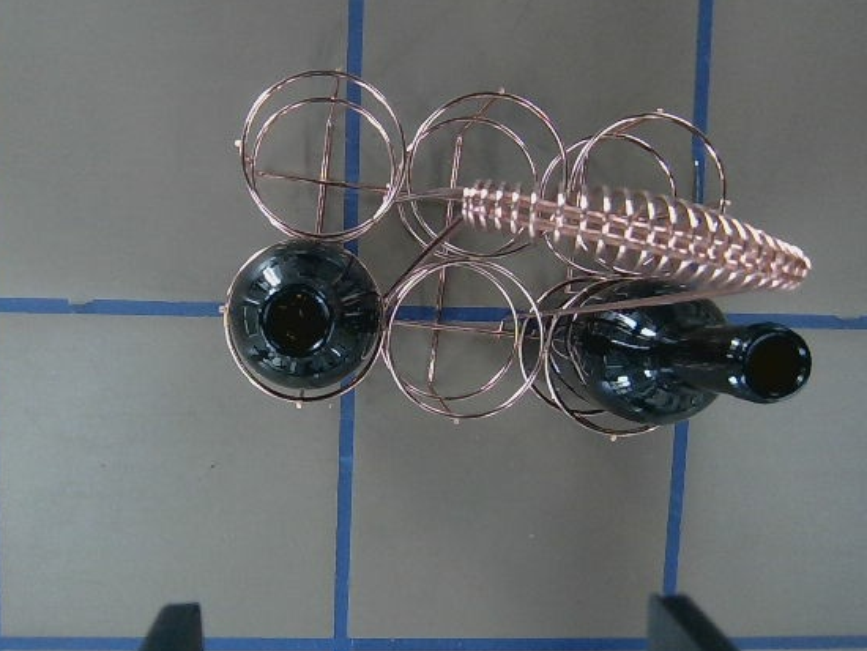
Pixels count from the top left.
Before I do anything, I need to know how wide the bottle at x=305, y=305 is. 7.5 cm.
